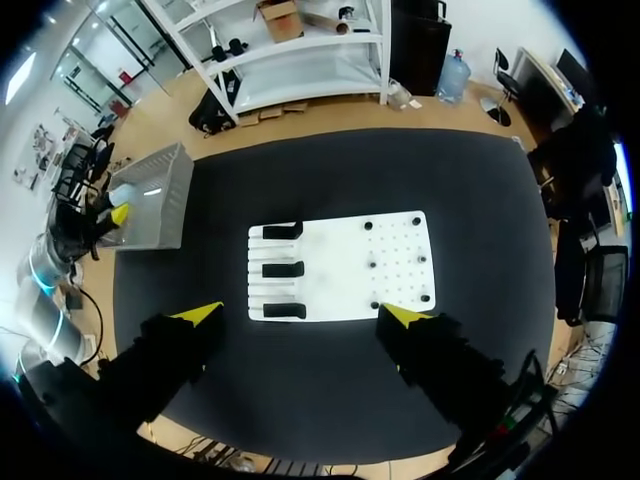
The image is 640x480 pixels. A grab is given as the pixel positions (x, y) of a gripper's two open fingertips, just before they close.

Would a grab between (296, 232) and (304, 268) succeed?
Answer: No

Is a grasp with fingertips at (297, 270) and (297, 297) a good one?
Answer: No

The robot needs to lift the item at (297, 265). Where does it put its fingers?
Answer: [[287, 258], [287, 284]]

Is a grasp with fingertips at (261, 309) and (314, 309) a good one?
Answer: Yes

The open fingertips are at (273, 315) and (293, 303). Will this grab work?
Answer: No

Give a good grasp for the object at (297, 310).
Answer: [[286, 296], [287, 322]]

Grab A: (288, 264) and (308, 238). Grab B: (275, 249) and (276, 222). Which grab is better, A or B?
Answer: B

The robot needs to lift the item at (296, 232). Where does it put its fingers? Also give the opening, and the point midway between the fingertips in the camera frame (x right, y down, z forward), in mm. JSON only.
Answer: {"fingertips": [[286, 223], [286, 247]], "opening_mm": 41, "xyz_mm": [-34, 3, 338]}

